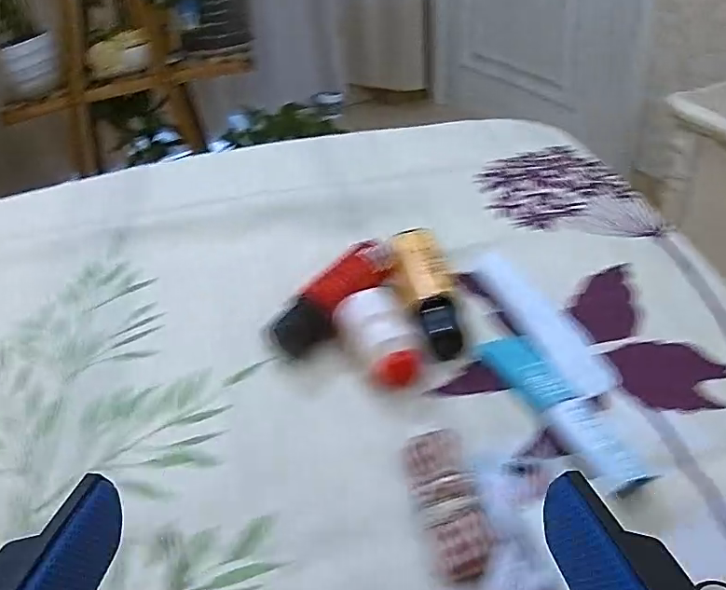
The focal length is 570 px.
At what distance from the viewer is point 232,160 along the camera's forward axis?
1.327 feet

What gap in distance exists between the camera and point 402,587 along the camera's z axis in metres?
0.17

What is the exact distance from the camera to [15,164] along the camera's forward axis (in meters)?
1.37

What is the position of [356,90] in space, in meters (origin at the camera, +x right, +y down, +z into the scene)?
(-0.020, -0.797, 2.152)

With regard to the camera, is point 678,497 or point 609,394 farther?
point 609,394

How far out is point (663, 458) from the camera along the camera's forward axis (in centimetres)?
19.5

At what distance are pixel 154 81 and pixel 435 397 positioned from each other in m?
1.11

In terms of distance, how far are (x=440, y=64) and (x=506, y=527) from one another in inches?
85.49

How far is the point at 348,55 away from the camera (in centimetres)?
203.7

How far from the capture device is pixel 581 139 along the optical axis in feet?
5.54

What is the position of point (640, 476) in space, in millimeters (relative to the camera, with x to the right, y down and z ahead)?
(97, 62, 176)

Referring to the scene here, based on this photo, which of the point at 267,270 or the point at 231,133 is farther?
the point at 231,133

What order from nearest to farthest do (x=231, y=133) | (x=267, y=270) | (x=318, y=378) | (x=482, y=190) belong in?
(x=318, y=378) < (x=267, y=270) < (x=482, y=190) < (x=231, y=133)

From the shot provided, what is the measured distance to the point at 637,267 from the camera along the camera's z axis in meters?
0.29

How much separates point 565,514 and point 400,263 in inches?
7.13

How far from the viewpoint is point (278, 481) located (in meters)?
0.20

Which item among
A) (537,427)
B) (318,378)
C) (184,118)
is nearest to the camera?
(537,427)

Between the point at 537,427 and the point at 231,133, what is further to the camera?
the point at 231,133

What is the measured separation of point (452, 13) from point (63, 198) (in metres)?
1.89

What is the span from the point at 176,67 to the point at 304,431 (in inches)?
43.79

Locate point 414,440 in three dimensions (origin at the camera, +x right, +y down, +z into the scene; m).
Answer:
(0.019, 0.052, 0.202)

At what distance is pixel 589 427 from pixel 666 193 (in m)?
0.93

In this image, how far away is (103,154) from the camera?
4.196ft
